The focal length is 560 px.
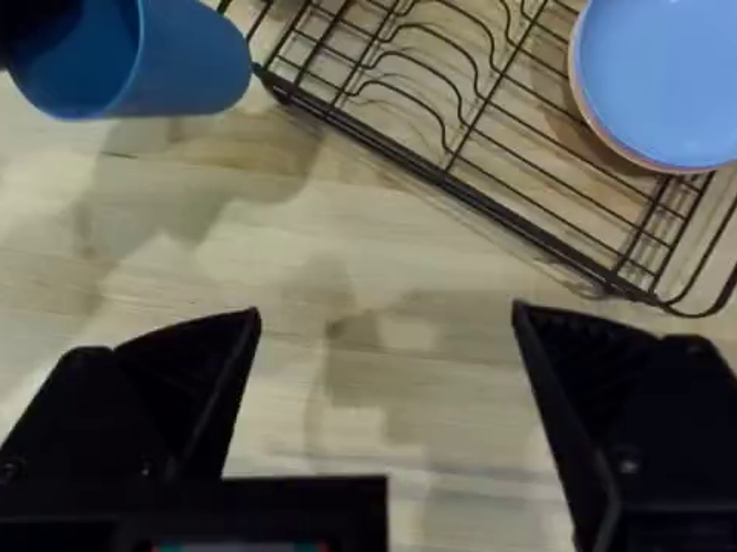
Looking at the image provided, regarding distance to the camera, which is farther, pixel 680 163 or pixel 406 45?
pixel 406 45

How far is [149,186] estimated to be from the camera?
0.47 metres

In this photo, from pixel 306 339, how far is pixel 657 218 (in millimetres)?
316

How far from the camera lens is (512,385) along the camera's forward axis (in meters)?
0.46

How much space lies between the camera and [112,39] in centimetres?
26.4

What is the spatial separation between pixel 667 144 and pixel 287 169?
0.31m

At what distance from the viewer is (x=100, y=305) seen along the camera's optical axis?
462mm

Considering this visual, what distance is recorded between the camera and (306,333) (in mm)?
463

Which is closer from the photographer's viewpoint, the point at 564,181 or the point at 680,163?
the point at 680,163

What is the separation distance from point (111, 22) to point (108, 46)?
0.038 feet

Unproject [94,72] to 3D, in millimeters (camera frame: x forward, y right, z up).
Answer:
(257, -125, 93)

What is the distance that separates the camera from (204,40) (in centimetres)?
26.4

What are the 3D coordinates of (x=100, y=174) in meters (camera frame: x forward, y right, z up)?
(0.473, -0.224, 0.086)

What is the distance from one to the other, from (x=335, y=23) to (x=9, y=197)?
1.017 ft

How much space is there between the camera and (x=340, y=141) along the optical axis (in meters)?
0.48

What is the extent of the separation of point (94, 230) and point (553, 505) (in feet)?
1.44

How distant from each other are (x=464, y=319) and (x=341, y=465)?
0.15 metres

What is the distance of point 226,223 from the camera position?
1.544 ft

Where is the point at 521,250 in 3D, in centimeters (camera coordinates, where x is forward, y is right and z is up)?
(47.2, 12.9, 2.2)

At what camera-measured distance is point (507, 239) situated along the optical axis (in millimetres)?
473

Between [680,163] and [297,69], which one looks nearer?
[680,163]
